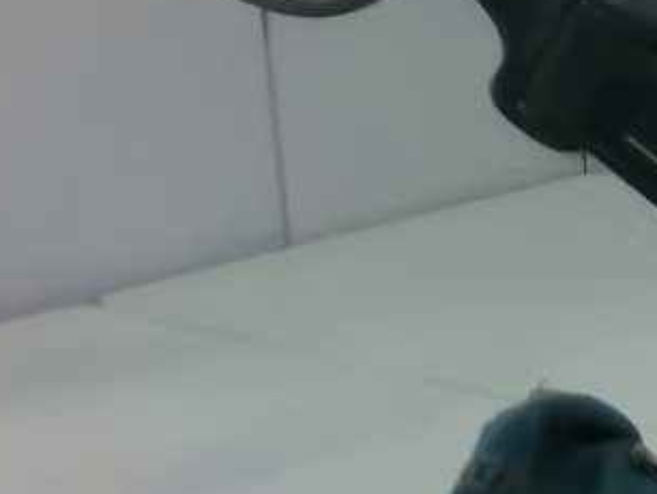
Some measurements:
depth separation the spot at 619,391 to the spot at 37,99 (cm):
26.6
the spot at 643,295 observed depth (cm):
79.6
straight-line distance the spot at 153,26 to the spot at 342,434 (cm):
42.3
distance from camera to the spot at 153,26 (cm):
91.5
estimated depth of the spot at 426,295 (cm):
84.3
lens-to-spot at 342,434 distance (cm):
58.6
